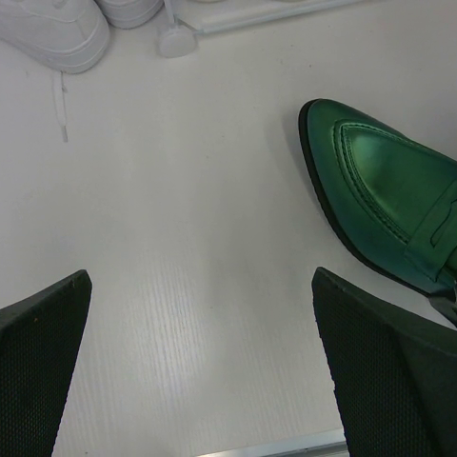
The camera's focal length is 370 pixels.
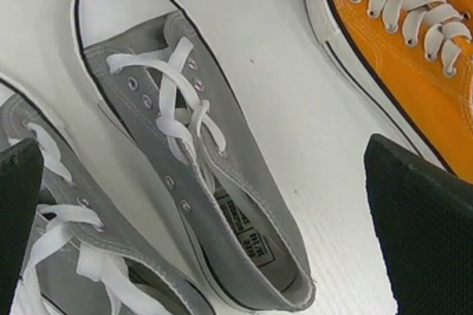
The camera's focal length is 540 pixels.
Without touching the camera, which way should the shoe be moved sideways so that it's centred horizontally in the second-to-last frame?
left
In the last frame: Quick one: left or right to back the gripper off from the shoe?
right
